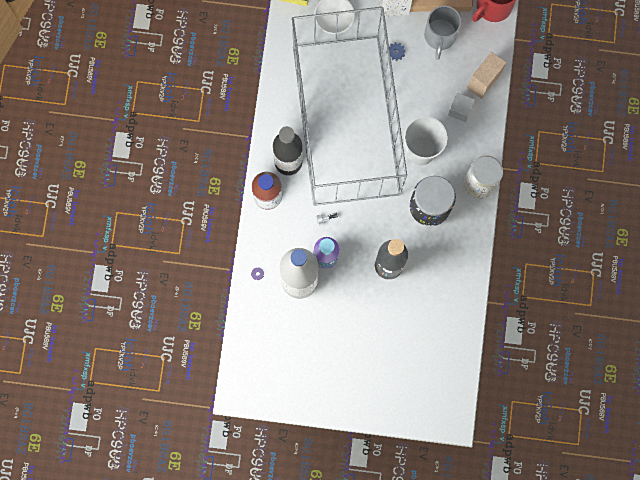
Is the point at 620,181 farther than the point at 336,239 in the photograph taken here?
Yes

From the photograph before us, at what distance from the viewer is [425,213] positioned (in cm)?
263.2

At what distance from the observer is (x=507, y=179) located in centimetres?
363.8

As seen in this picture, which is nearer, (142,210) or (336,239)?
(336,239)

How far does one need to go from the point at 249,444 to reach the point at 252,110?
3.062 ft

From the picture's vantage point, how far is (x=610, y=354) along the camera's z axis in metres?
3.553

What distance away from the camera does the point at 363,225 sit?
8.949 feet

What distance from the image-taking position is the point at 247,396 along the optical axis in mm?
2662

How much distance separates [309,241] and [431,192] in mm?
284

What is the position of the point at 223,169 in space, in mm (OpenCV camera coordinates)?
(-271, -198, 3636)

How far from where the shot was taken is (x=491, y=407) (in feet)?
11.565

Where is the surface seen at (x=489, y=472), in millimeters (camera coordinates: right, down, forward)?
(457, 626, 3494)

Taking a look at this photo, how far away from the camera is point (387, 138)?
9.060ft

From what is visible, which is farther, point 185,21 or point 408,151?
point 185,21

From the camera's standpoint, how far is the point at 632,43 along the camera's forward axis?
3.712 metres

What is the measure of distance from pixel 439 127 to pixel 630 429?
1.279 m

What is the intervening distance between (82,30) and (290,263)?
1.525 m
